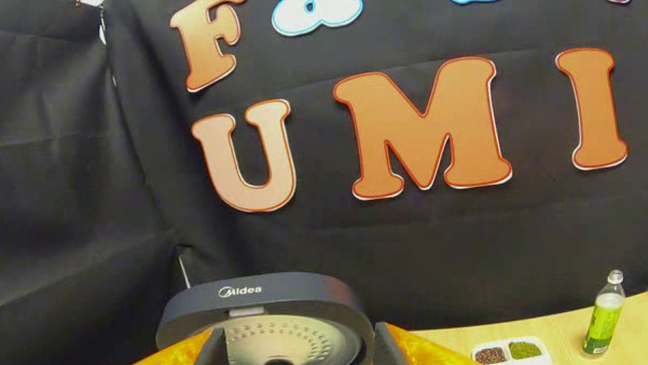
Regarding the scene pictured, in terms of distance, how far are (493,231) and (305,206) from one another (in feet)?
1.545

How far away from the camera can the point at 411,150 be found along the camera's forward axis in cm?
76.6

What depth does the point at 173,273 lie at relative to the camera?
1.039 m

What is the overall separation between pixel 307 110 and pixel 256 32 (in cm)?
28.5

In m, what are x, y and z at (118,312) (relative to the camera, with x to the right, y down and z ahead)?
(-0.571, 0.423, 0.783)

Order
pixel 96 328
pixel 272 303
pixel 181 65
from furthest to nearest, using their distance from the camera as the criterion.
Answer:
1. pixel 181 65
2. pixel 96 328
3. pixel 272 303

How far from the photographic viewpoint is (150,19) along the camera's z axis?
0.890 meters

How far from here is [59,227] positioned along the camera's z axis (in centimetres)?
68.7

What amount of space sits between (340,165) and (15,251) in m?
0.823

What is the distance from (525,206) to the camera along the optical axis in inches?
28.23

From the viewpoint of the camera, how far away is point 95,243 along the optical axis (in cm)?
78.4

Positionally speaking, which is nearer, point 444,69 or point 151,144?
point 444,69

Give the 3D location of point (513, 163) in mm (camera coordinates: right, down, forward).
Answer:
(439, -48, 709)

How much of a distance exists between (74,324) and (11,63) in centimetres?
82.1

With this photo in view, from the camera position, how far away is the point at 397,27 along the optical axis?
28.59 inches

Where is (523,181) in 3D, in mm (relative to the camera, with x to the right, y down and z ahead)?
(467, -1, 709)

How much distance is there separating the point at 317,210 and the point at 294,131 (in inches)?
8.97

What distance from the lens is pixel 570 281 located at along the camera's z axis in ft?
2.325

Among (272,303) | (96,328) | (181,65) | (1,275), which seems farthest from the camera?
(181,65)

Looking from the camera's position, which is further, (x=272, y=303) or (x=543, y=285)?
(x=543, y=285)

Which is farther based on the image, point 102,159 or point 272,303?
point 102,159

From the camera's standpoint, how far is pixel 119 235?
871 millimetres

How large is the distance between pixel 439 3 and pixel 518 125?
0.371m
